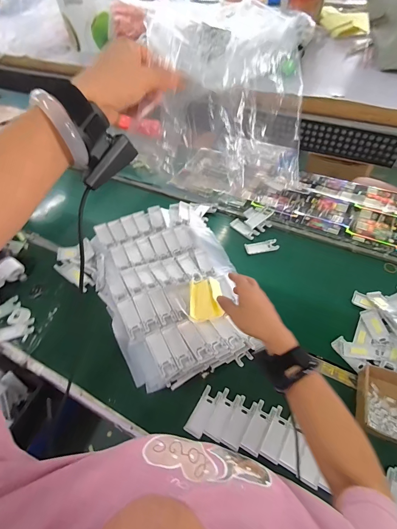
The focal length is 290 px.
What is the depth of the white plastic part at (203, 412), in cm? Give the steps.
Edge pixels: (218, 393), (194, 437)
Physical size ≈ 11.3 cm
Size in the image = √((218 − 194)² + (437 − 393)²) = 50 px
Depth = focal length × physical size / size in the image = 290 × 11.3 / 50 = 65.5 cm
